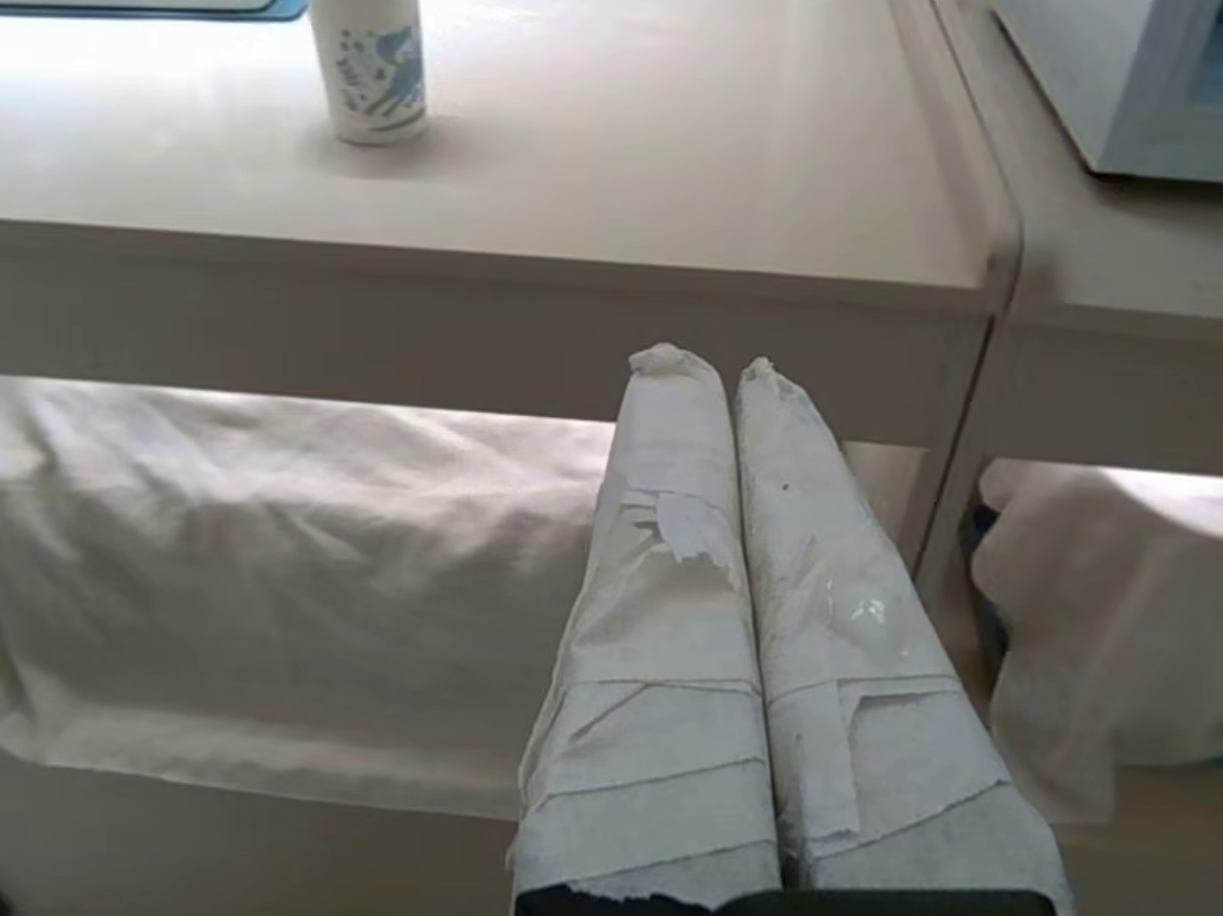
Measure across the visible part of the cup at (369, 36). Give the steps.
Actual size ≈ 5.5 cm
Edges: (315, 45), (421, 28)
Apparent size = √((421 - 315)² + (45 - 28)²) = 107 px
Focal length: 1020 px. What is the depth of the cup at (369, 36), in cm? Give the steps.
Distance from the camera = focal length × actual size / apparent size = 1020 × 5.5 / 107 = 52.4 cm
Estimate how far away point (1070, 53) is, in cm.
56.7
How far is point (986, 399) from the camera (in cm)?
50.7
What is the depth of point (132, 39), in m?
0.664
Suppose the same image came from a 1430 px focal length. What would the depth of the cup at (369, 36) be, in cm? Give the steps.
Distance from the camera = focal length × actual size / apparent size = 1430 × 5.5 / 107 = 73.5 cm
